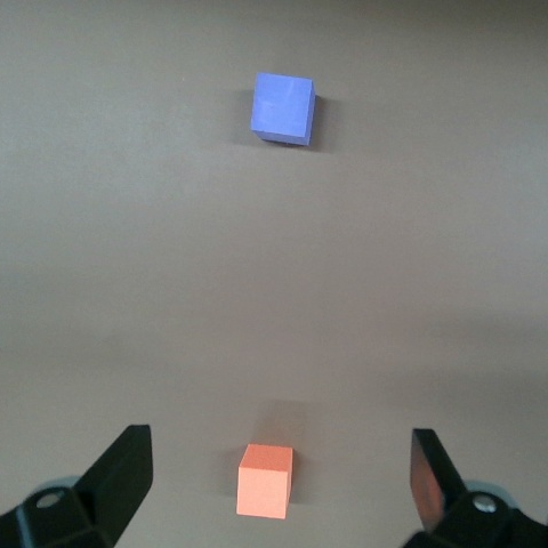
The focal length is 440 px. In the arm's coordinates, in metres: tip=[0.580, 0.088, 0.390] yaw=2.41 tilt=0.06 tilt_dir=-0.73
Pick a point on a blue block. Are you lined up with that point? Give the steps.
Blue block: pixel (282, 114)
Spot straight below the gripper: (322, 286)
Error right in the image: about -0.039 m
Error up in the image: about 0.195 m
Image right, in the arm's axes = (cos(yaw), sin(yaw)) = (cos(2.41), sin(2.41)) = (-0.744, 0.668)
Image up, in the arm's axes = (-sin(yaw), cos(yaw)) = (-0.668, -0.744)
Move = error right * image right + error up * image up = -0.039 * (-0.744, 0.668) + 0.195 * (-0.668, -0.744) = (-0.101, -0.171) m
Target = tip + move = (0.580, 0.088) + (-0.101, -0.171) = (0.479, -0.083) m
Distance to move = sqrt((-0.101)^2 + (-0.171)^2) = 0.199 m
Lined up (within 0.02 m)? 0.199 >= 0.02, so no
